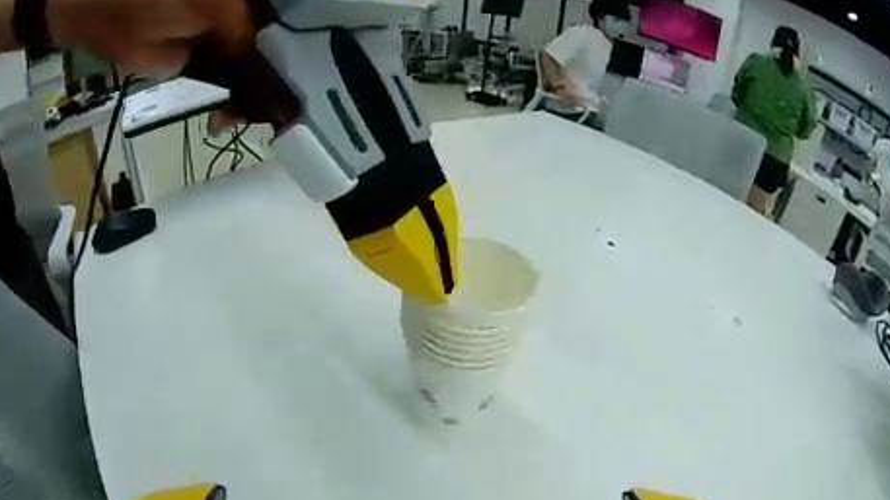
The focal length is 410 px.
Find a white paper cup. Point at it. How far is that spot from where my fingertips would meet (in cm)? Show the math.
Where the fingertips would meet: at (452, 462), depth ≈ 12.8 cm
White paper cup: at (464, 341), depth ≈ 21.2 cm
Forward = object depth - fingertip depth = 21.2 - 12.8 = 8.4 cm
Right of the fingertips ≈ 1.2 cm
Down from the fingertips ≈ -3.1 cm
Straight-line distance = sqrt(forward^2 + right^2 + down^2) = sqrt(8.4^2 + 1.2^2 + (-3.1)^2) = 9.0 cm
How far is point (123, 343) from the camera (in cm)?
31.3
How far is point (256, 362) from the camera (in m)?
0.32
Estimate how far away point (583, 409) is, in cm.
30.1
